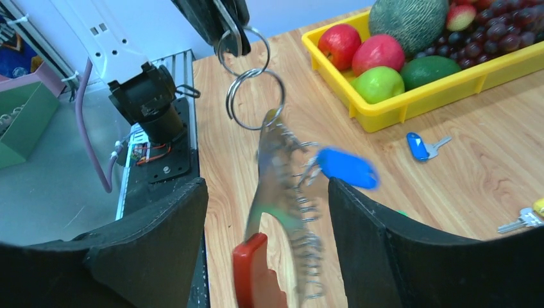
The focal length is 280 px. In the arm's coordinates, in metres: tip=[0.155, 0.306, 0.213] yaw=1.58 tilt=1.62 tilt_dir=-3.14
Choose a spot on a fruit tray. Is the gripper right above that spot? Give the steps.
Fruit tray: at (378, 115)
Spot straight below the gripper: (297, 292)
Error right in the image ≈ 0.132 m
Error up in the image ≈ 0.209 m
Image right, in the arm's axes = (cos(yaw), sin(yaw)) = (cos(1.58), sin(1.58)) = (-0.009, 1.000)
Image up, in the arm's axes = (-sin(yaw), cos(yaw)) = (-1.000, -0.009)
Move = error right · image right + error up · image up = 0.132 · (-0.009, 1.000) + 0.209 · (-1.000, -0.009) = (-0.210, 0.130) m
Target = tip + move = (0.155, 0.306) + (-0.210, 0.130) = (-0.055, 0.436) m
Distance to move = √((-0.210)² + 0.130²) = 0.247 m
Lined up (within 0.02 m)? 0.247 ≥ 0.02, so no
